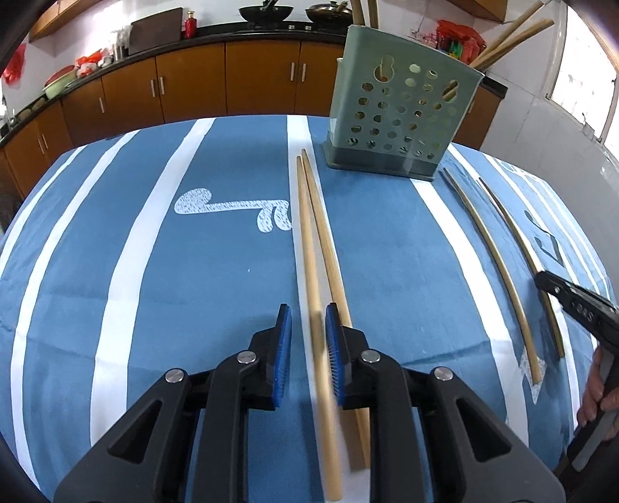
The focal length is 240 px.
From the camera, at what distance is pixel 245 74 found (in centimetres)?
94.9

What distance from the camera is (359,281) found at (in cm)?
15.0

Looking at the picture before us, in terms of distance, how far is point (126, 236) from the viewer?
0.488ft

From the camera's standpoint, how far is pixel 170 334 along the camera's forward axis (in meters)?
0.113

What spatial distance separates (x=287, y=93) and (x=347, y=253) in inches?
49.54

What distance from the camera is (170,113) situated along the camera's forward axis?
3.275 feet

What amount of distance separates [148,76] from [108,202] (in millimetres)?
1240

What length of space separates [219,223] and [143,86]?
53.25 inches

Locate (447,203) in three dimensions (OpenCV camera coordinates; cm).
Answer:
(14.7, -5.1, 22.0)

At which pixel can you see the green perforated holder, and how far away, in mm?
(399, 116), 182 mm

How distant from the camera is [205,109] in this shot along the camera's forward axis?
1.053 m

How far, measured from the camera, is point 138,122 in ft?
3.166

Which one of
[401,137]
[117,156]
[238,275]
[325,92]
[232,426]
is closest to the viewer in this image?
[232,426]

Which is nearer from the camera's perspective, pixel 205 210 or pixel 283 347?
pixel 283 347

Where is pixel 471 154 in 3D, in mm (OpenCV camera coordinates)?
(304, -181, 342)

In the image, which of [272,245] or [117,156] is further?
[117,156]

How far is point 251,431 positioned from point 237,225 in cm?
13.4

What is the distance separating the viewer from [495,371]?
0.112 metres
